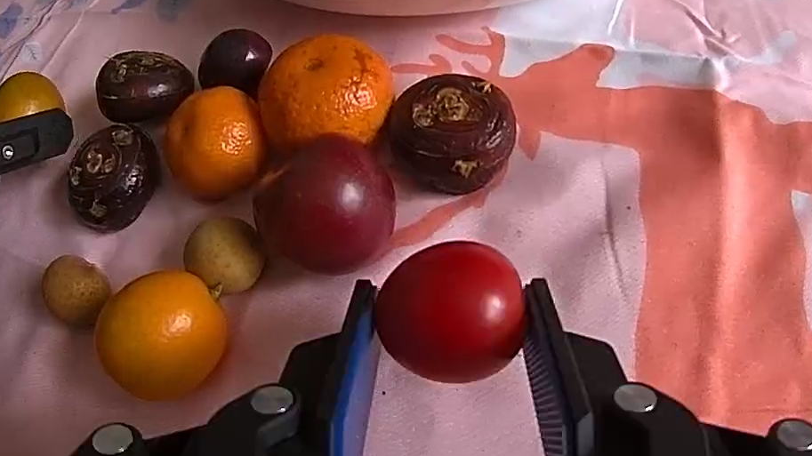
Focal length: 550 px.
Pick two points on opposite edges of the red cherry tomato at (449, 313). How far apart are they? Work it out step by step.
Real span ≈ 2.9 cm
Opposite edges: (449, 242), (449, 381)
Apparent span = 381 - 242 = 139 px
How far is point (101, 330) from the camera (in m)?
0.12
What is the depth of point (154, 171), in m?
0.18
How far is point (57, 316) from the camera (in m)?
0.14
